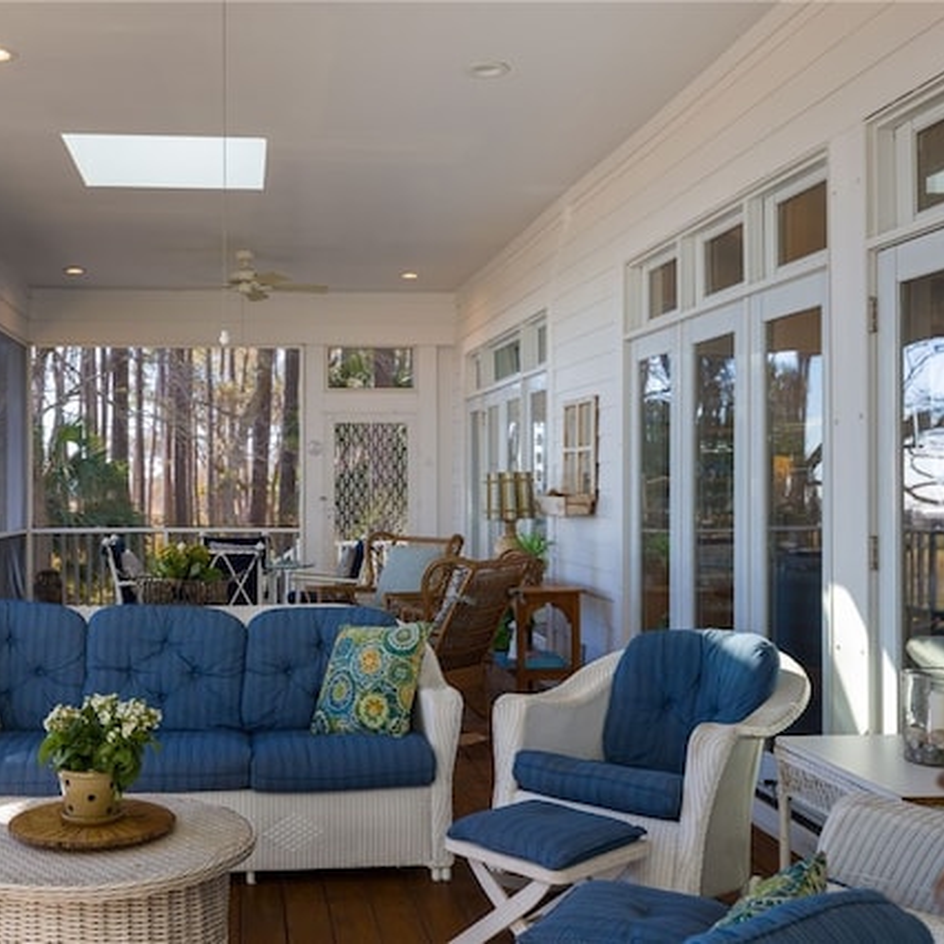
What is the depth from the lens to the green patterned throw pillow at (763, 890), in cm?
160.7
